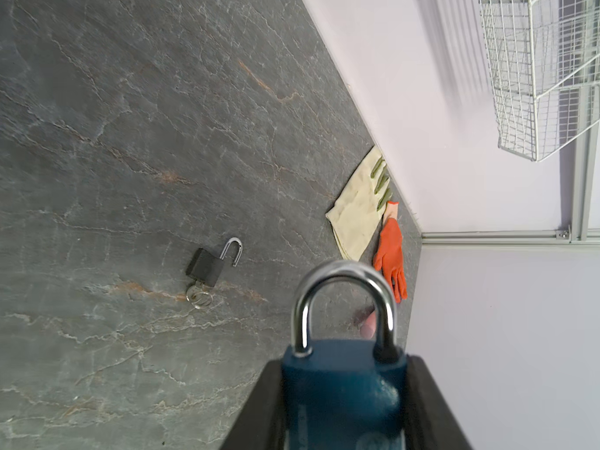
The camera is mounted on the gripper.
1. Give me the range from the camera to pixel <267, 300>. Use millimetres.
around 399 millimetres
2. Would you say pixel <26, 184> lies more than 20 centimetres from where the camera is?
yes
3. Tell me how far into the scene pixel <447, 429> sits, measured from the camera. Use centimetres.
around 6.4 centimetres
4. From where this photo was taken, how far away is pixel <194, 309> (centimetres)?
around 32.6 centimetres
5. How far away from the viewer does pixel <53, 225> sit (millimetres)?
around 246 millimetres
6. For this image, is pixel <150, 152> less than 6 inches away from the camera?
no
